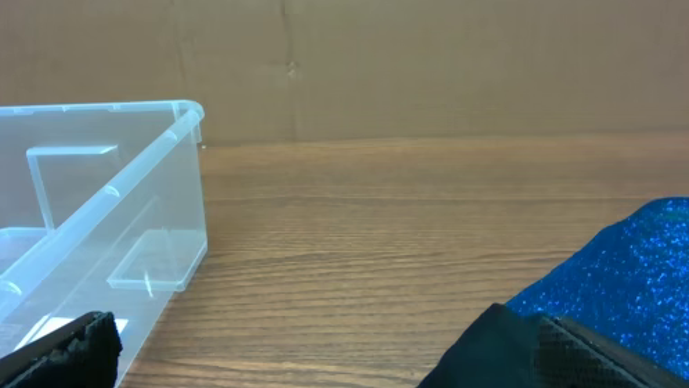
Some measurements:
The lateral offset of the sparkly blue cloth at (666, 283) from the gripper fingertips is 0.211 metres right.
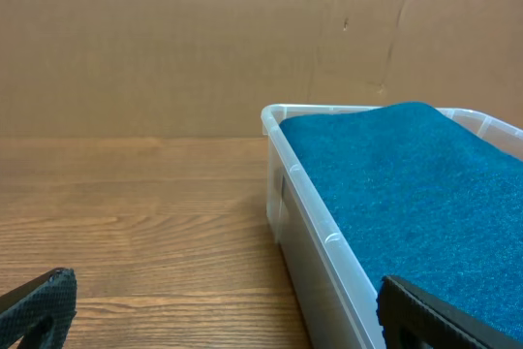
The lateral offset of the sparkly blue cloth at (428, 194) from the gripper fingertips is 0.148 metres right.
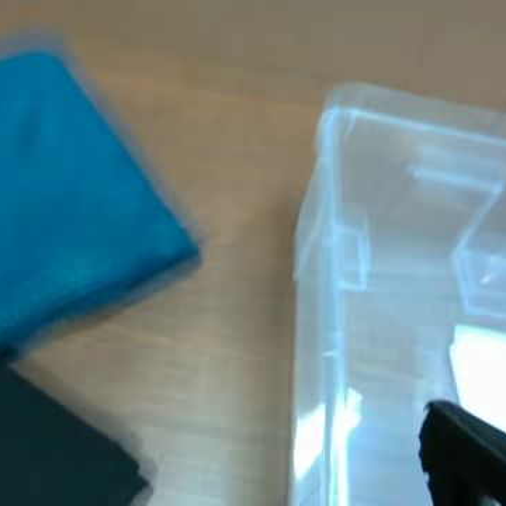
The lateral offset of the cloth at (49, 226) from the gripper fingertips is 0.122 metres left.
